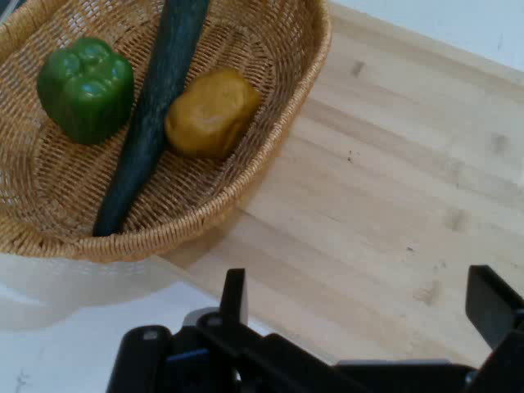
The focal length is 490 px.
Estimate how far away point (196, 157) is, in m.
0.42
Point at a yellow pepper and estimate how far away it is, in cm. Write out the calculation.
Pixel: (210, 112)
Endpoints: (179, 152), (246, 78)
Size in pixels = sqrt((246 - 179)**2 + (152 - 78)**2) = 100 px
Physical size ~ 8.6 cm
Distance from the camera = focal length * physical size / size in pixels = 490 * 8.6 / 100 = 42.1 cm
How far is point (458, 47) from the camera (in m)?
0.54
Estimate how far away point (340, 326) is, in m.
0.38
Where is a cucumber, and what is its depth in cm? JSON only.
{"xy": [152, 115], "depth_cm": 42.3}
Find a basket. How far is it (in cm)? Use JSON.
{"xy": [49, 237], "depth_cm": 34.2}
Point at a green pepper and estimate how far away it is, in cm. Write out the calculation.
Pixel: (85, 87)
Endpoints: (54, 52), (122, 126)
Size in pixels = sqrt((122 - 54)**2 + (126 - 52)**2) = 100 px
Physical size ~ 7.9 cm
Distance from the camera = focal length * physical size / size in pixels = 490 * 7.9 / 100 = 38.7 cm
